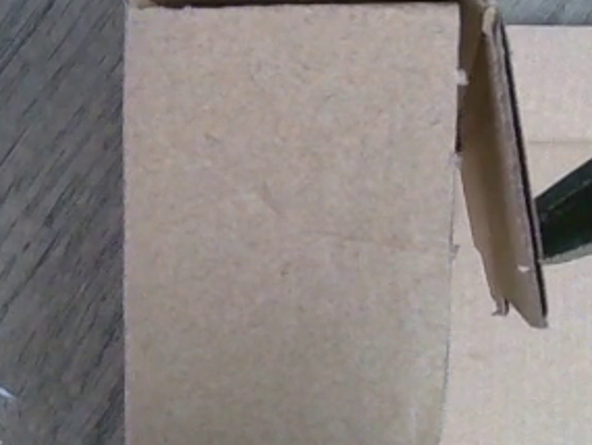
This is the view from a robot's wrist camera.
The point at (100, 310) sits 20.2 cm from the camera.
Checking the point at (119, 439) against the point at (345, 240), the farther from the camera turns out to be the point at (119, 439).
Looking through the camera, the point at (443, 358) is about 7.6 cm away.
The distance from the point at (119, 439) to the point at (568, 360) is 11.5 cm.
